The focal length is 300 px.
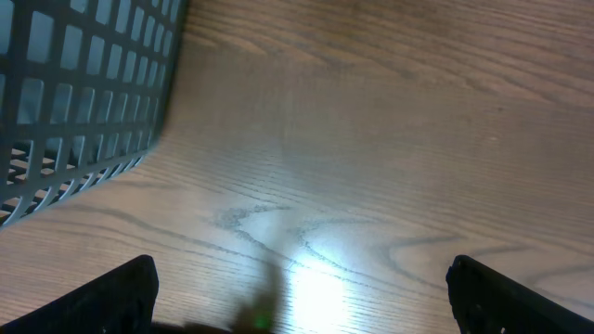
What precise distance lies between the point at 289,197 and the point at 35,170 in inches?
10.16

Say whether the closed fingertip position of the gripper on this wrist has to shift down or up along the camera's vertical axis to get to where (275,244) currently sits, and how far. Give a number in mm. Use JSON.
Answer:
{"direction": "down", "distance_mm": 68}

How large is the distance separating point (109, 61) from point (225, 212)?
0.744 ft

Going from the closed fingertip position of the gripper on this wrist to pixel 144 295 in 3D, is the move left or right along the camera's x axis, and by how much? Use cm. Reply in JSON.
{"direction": "left", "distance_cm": 4.6}

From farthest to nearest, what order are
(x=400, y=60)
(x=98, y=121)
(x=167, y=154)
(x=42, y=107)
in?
(x=167, y=154)
(x=400, y=60)
(x=98, y=121)
(x=42, y=107)

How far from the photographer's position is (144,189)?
399 mm

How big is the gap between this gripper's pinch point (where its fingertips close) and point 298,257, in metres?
0.318

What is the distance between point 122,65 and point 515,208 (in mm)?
460

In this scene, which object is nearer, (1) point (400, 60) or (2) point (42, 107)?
(2) point (42, 107)

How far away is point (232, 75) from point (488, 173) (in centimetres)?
34.2

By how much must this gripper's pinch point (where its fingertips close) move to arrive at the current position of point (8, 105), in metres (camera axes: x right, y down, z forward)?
(-0.145, -0.065, 0.055)

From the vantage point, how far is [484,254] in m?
0.388

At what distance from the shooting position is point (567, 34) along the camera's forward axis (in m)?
0.348

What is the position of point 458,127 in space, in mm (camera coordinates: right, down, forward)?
(196, -49, 368)

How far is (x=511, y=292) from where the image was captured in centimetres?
6.9

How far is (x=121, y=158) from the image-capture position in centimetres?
29.1

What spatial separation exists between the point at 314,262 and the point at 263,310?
3.94 inches

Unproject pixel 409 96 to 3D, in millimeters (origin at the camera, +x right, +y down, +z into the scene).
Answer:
(134, -87, 366)

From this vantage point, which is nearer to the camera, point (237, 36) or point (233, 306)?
point (237, 36)

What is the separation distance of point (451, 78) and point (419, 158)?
0.337 feet

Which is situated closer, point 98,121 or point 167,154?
point 98,121

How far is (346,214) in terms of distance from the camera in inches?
15.36

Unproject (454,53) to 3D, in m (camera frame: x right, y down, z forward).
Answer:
(0.184, -0.136, 0.357)

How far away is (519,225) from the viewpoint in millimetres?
381

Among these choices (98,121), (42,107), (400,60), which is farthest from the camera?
(400,60)

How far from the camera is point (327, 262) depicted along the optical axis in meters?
0.400

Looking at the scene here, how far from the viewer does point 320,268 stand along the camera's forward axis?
0.402 m
